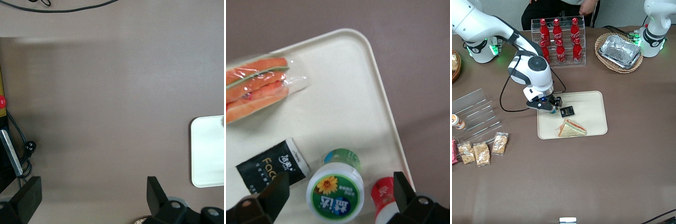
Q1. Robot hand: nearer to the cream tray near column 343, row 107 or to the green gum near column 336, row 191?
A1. That's the green gum.

